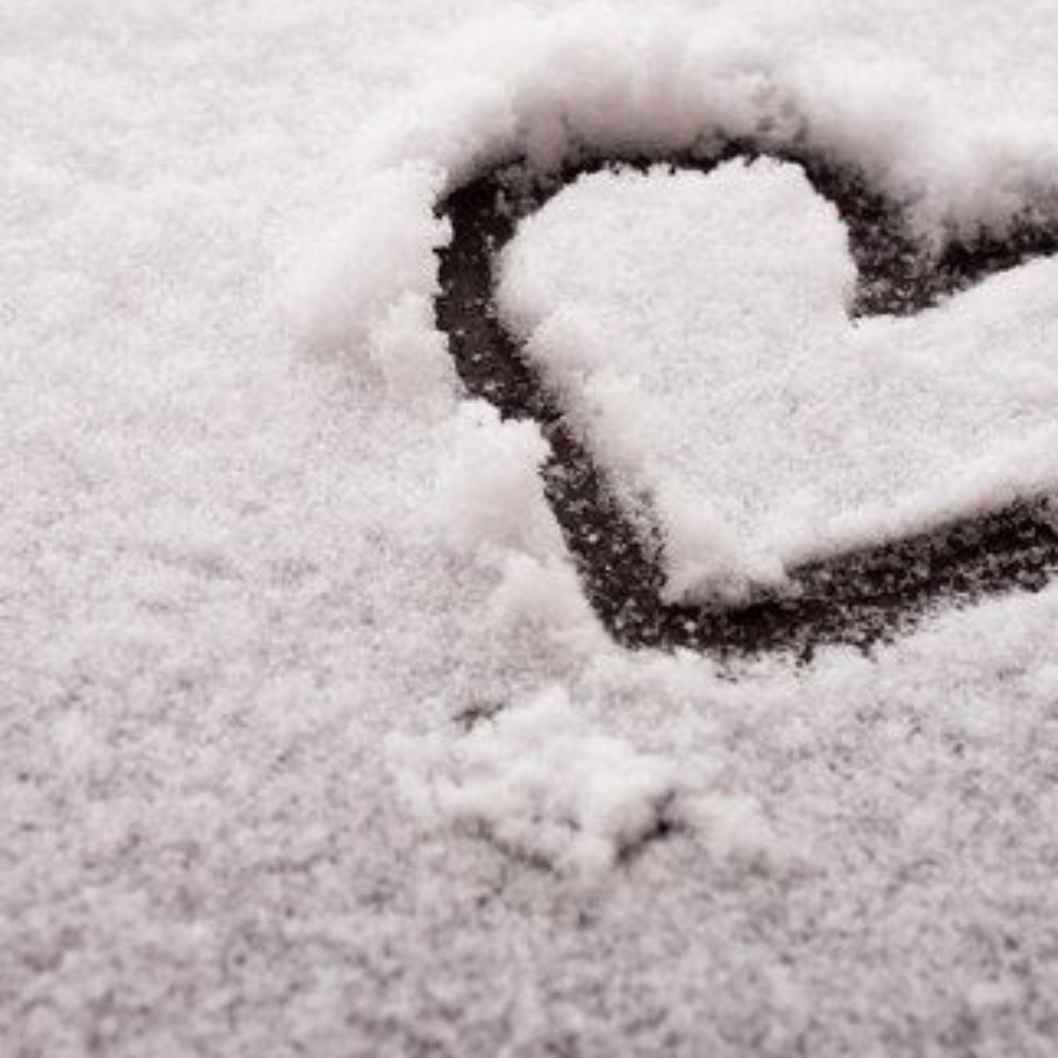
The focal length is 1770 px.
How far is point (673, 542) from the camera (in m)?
0.381
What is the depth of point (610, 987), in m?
0.323
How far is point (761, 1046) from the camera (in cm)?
31.8
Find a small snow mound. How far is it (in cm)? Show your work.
Location: (568, 787)
Endpoints: (391, 758), (768, 830)
Span in the image = √((768 - 391)² + (830 - 758)²) = 384 px
Actual span ≈ 7.4 cm
Distance from the camera = focal length × actual span / span in the image = 1770 × 7.4 / 384 = 34.1 cm
